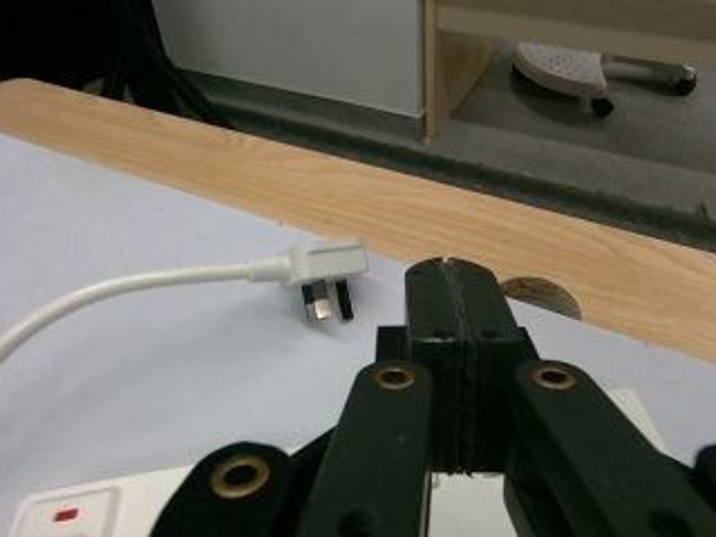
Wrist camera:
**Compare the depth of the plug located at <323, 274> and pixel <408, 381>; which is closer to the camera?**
I'd say pixel <408, 381>.

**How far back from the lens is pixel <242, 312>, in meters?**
Depth: 0.246 m.

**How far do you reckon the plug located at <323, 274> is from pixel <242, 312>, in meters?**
My estimate is 0.055 m.

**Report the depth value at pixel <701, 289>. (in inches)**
Looks like 9.9 in.

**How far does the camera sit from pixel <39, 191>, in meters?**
I'd estimate 0.336 m.

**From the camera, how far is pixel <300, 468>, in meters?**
0.061 m, roughly.

